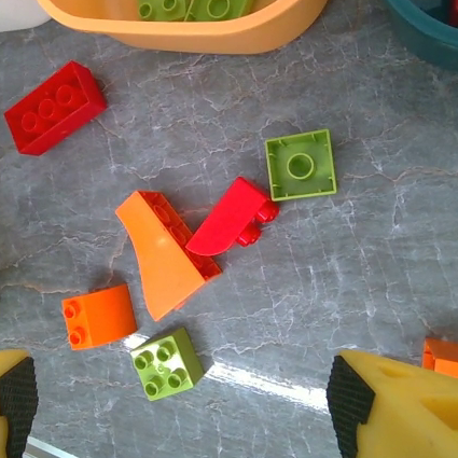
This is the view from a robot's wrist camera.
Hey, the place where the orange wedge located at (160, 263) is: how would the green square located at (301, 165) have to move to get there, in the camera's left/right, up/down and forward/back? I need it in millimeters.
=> left 72 mm; down 52 mm; forward 16 mm
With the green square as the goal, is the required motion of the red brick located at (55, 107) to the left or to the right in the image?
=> right
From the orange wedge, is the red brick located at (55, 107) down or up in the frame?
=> up
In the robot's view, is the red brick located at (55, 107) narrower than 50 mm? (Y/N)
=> Y
